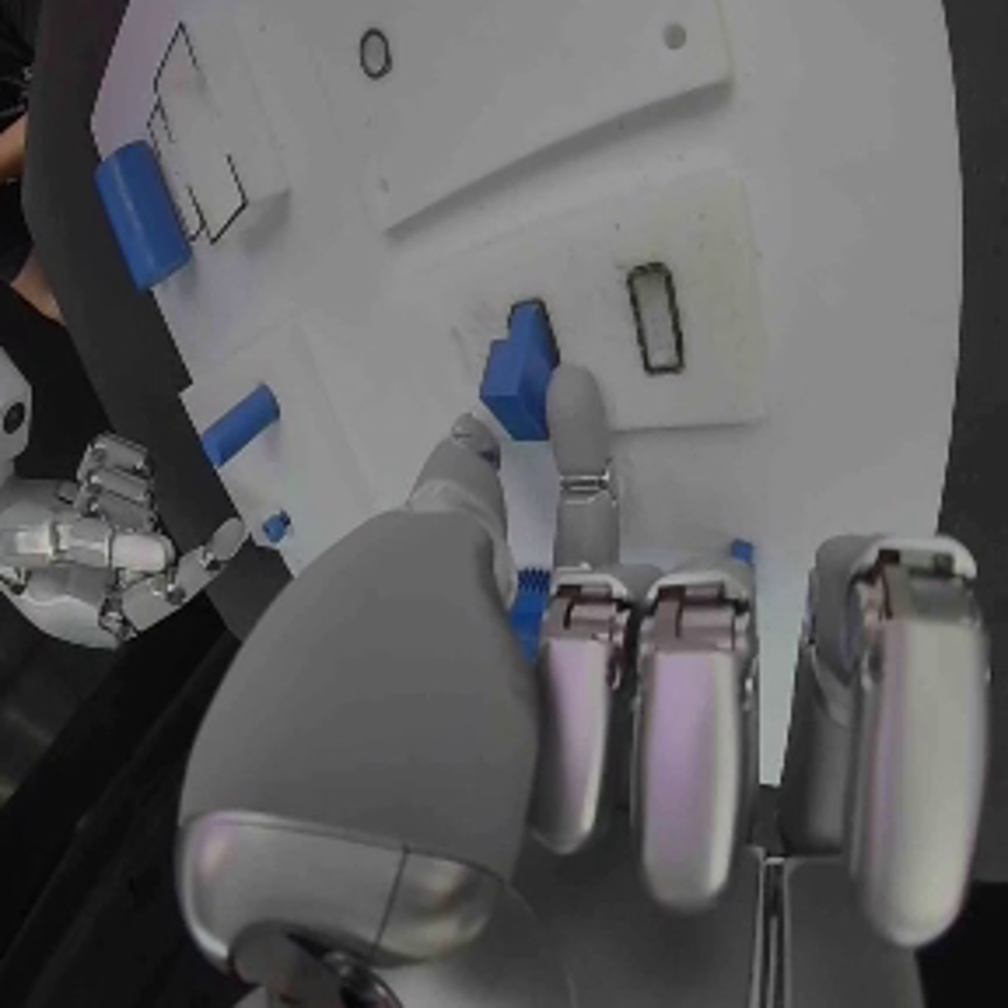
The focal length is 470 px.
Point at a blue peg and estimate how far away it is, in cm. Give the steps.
Pixel: (519, 362)
Edge pixels: (487, 364), (553, 373)
Apparent size = √((553 - 487)² + (373 - 364)²) = 67 px
Physical size ≈ 1.9 cm
Distance from the camera = focal length × physical size / apparent size = 470 × 1.9 / 67 = 13.3 cm
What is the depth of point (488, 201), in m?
0.128
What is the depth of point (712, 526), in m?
0.145
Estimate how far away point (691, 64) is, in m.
0.079
